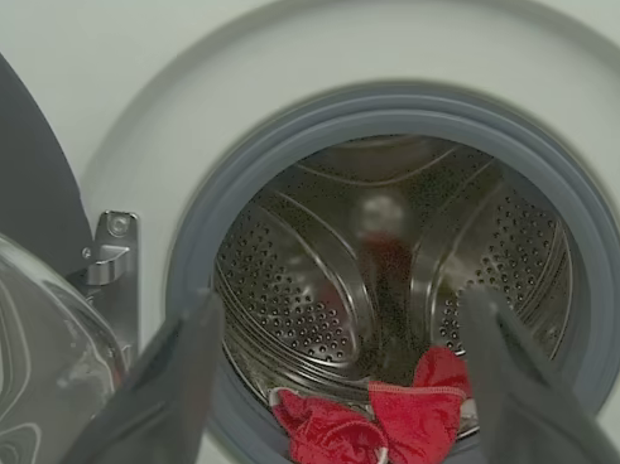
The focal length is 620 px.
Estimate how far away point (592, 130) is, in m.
0.397
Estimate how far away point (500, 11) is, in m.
0.376
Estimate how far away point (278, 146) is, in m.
0.403
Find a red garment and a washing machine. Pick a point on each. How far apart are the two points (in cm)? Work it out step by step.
Red garment: at (335, 438), depth ≈ 51.2 cm
Washing machine: at (447, 25), depth ≈ 38.0 cm
Gap across the image ≈ 31.2 cm
Depth gap = 51.2 − 38.0 = 13.2 cm
Total distance = √(gap across the image² + depth gap²) = √(31.2² + 13.2²) = 33.9 cm
